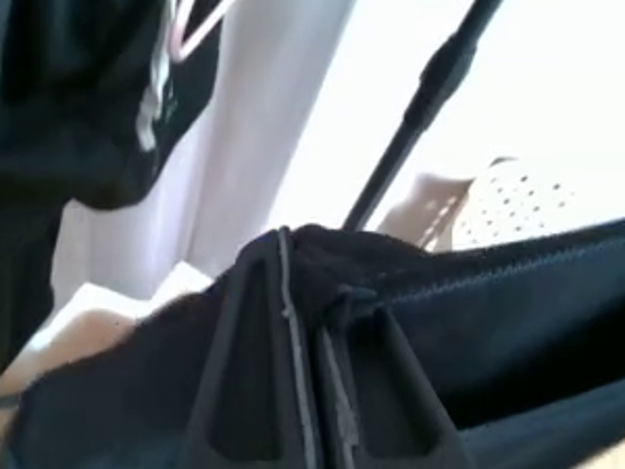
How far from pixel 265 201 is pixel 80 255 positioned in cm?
33.6

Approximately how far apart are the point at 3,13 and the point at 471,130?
97.0 centimetres

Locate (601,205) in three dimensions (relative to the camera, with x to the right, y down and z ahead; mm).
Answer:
(561, -55, 1407)

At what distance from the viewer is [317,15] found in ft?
2.660

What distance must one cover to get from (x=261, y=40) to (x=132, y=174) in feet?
1.156

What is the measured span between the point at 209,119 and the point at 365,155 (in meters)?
0.282

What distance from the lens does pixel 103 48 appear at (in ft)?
1.398

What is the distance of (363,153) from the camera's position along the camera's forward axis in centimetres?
113.7

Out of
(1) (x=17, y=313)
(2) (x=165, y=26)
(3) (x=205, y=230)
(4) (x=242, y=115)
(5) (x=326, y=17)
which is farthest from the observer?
(3) (x=205, y=230)

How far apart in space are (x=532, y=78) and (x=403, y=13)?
0.926ft

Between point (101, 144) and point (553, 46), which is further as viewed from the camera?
point (553, 46)

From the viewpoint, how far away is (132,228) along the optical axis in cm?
109.0

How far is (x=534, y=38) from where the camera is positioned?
1.023 m

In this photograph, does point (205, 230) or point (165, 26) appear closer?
point (165, 26)

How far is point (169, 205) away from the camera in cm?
107.3

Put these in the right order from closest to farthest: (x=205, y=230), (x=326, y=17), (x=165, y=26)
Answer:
(x=165, y=26)
(x=326, y=17)
(x=205, y=230)

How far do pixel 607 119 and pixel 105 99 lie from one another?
106.1cm

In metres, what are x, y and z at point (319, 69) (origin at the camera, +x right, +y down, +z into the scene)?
(0.006, -0.202, 0.863)

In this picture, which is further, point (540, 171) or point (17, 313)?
point (540, 171)

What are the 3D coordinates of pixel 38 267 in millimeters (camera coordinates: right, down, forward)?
(-233, 28, 560)

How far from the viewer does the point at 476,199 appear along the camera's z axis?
141.0 centimetres

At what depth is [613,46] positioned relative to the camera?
3.591 ft

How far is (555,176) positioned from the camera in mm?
1395
